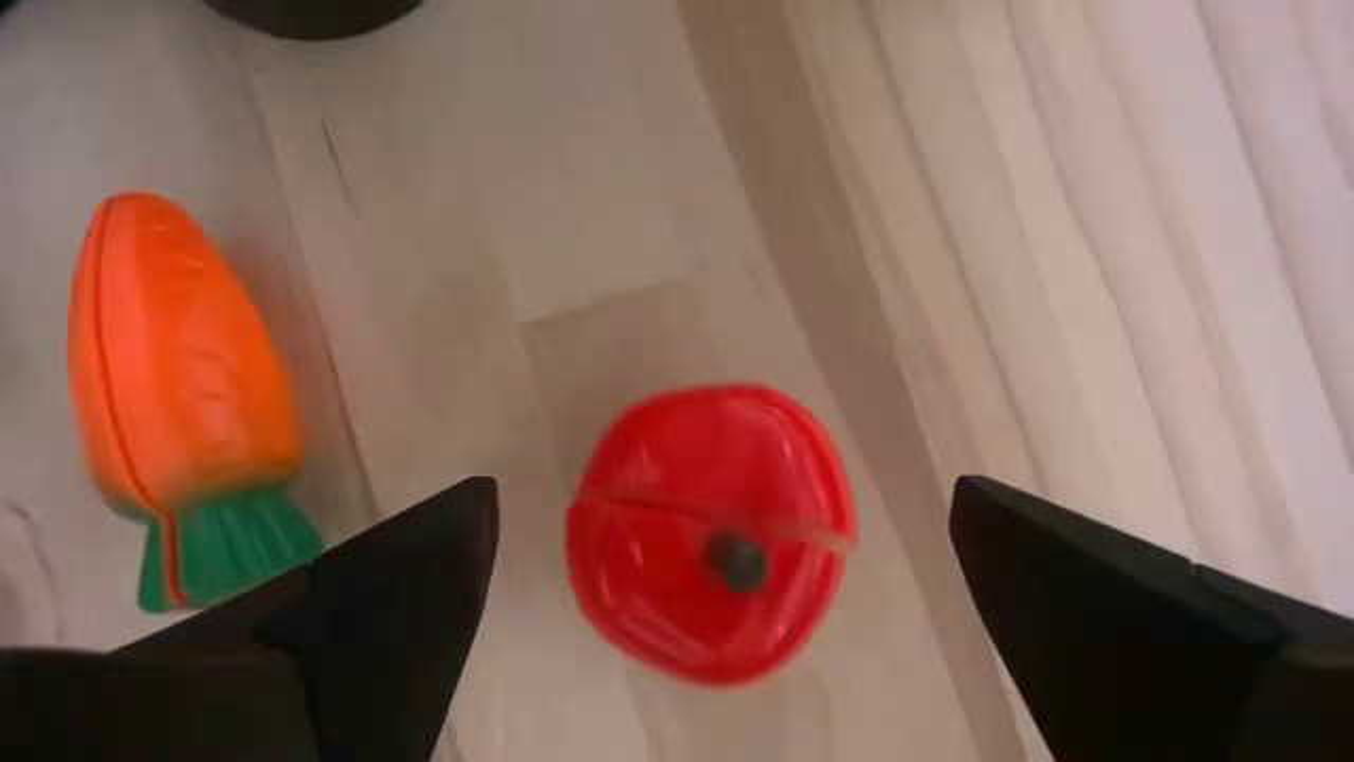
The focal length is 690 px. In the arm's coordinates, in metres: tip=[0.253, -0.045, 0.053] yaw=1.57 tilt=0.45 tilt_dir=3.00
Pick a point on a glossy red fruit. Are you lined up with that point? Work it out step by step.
Glossy red fruit: pixel (711, 515)
Spot straight below the gripper: (726, 497)
Error right in the picture ~ -0.003 m
Error up in the picture ~ -0.003 m
Picture right, in the arm's axes = (cos(yaw), sin(yaw)) = (cos(1.57), sin(1.57)) = (0.001, 1.000)
Picture up, in the arm's axes = (-sin(yaw), cos(yaw)) = (-1.000, 0.001)
Move = error right * picture right + error up * picture up = -0.003 * (0.001, 1.000) + (-0.003) * (-1.000, 0.001) = (0.003, -0.003) m
Goal = tip + move = (0.253, -0.045) + (0.003, -0.003) = (0.256, -0.048) m
Length of the move = sqrt(0.003**2 + (-0.003)**2) = 0.004 m
Lined up (within 0.02 m)? 0.004 < 0.02, so yes
